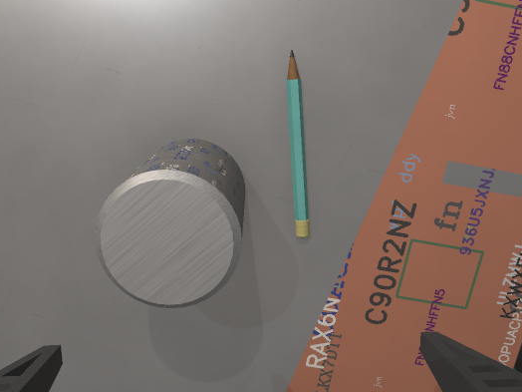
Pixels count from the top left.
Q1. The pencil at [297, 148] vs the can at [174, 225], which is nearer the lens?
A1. The can, it seems.

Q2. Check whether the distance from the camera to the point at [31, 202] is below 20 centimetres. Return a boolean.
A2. false

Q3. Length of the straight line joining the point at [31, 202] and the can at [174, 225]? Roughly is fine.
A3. That's roughly 16 centimetres.

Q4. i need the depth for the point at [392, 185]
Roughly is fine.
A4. 36 centimetres, roughly.

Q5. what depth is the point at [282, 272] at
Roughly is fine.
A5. 38 centimetres or so.

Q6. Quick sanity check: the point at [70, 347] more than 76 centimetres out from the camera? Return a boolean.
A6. false

